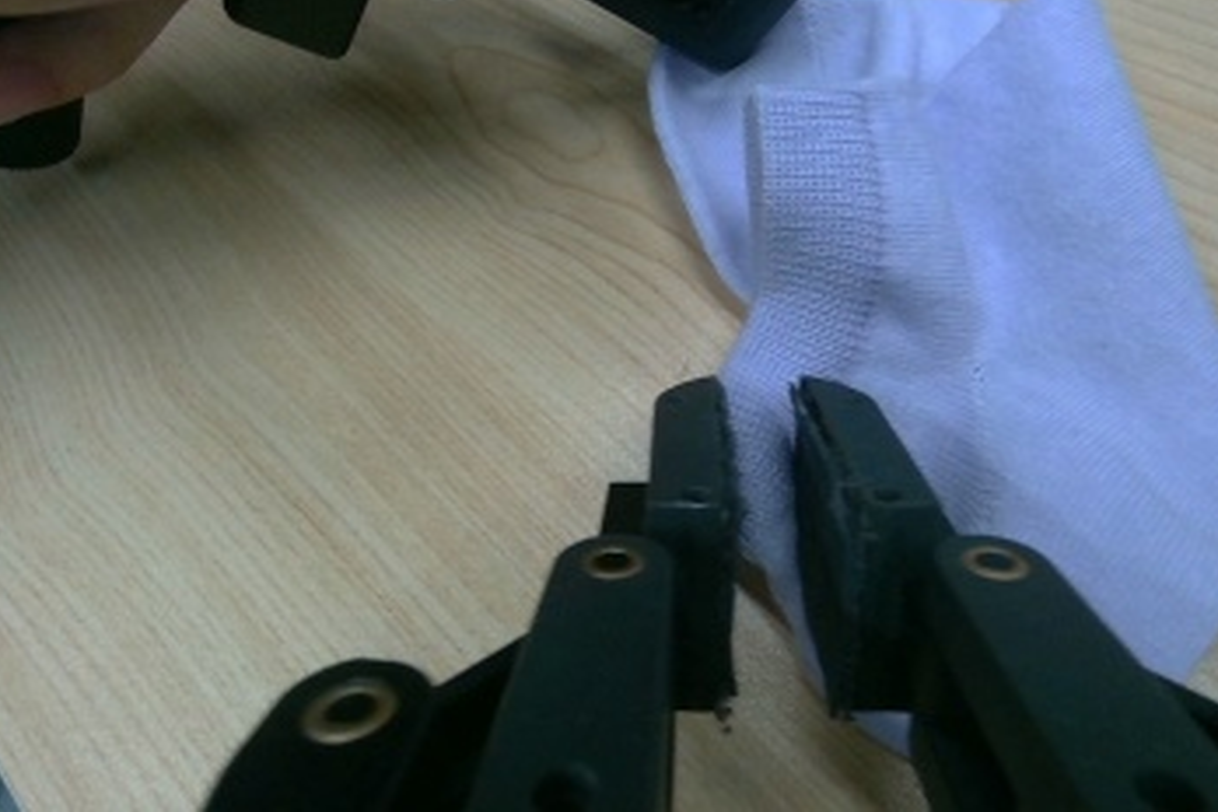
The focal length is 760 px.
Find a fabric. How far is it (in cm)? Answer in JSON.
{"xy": [929, 208], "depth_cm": 10.6}
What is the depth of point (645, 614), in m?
0.062
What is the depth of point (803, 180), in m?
0.105
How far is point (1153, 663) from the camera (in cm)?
7.9
